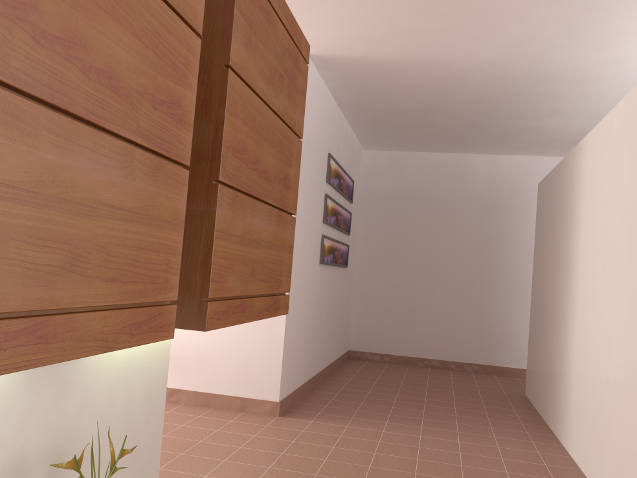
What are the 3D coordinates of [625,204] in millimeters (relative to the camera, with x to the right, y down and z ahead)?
(1483, -164, 2768)

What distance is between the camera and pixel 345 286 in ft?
20.5

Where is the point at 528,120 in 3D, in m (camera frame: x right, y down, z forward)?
(1.88, -1.07, 5.14)

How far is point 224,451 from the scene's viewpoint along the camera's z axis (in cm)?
307

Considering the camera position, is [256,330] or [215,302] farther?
[256,330]

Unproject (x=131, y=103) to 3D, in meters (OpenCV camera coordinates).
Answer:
(-0.38, -0.28, 1.18)

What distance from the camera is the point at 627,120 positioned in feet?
9.26

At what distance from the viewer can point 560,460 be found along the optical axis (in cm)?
338

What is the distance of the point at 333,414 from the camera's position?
4.05 metres

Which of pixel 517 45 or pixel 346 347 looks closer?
pixel 517 45

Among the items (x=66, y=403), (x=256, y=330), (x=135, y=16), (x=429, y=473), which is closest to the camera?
(x=135, y=16)

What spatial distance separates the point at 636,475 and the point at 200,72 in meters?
2.32

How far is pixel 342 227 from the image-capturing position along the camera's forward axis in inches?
227

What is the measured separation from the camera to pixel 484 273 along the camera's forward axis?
257 inches

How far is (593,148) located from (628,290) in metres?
1.17

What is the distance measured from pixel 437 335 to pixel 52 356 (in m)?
5.96

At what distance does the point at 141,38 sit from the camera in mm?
1200

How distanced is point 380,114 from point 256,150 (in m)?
3.58

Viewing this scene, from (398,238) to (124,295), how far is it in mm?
5729

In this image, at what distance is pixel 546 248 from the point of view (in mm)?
4820

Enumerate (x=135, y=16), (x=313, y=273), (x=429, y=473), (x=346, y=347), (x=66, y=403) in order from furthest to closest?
(x=346, y=347) > (x=313, y=273) > (x=429, y=473) > (x=66, y=403) > (x=135, y=16)

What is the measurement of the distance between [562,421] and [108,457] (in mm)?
3027
